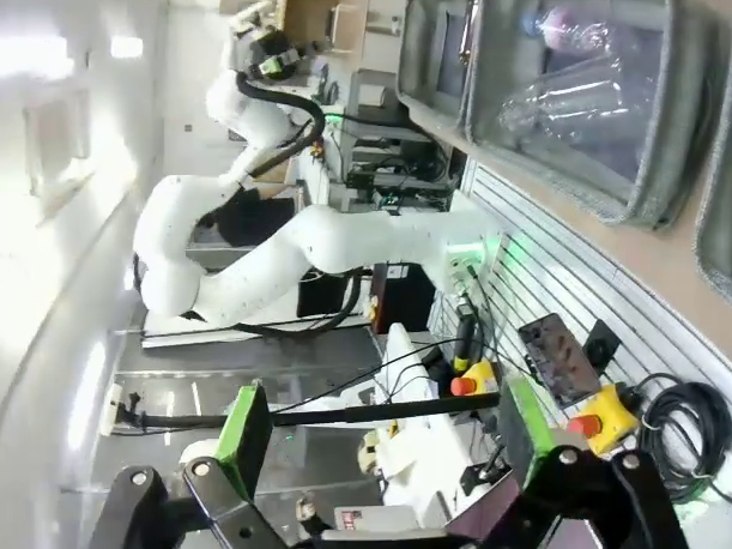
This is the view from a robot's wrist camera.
- the spot at pixel (669, 420) camera distance: 43 cm
- depth of the spot at pixel (298, 370): 399 cm
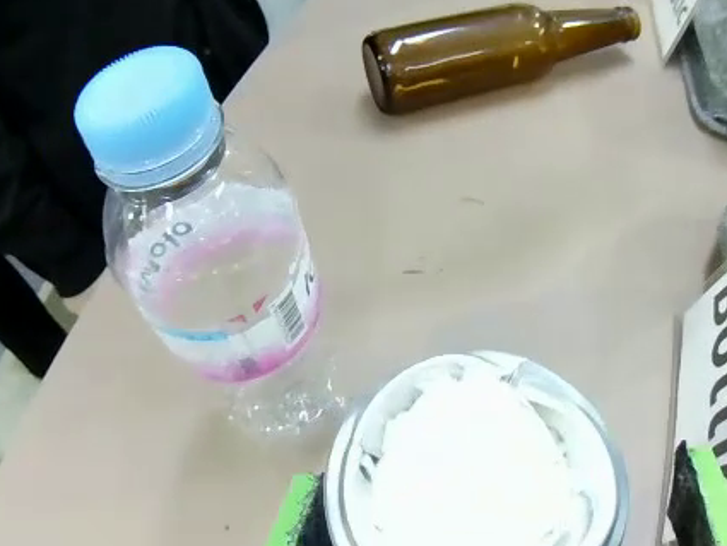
- the spot at pixel (185, 348) camera distance: 17 cm
- depth of the spot at pixel (438, 440): 11 cm
